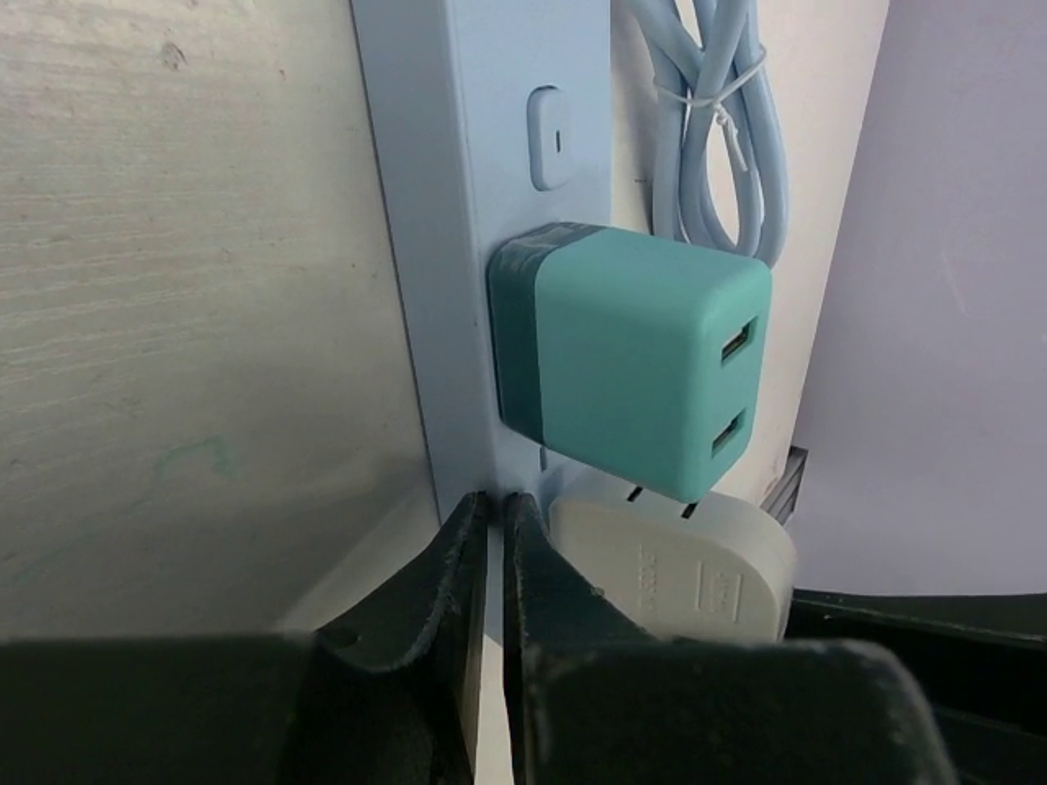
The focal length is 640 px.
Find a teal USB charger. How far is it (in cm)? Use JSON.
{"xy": [630, 334], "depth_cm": 10.4}
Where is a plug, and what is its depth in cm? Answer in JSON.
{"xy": [704, 568], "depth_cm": 12.9}
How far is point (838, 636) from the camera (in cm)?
13.6
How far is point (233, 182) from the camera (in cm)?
10.2
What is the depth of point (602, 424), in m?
0.116
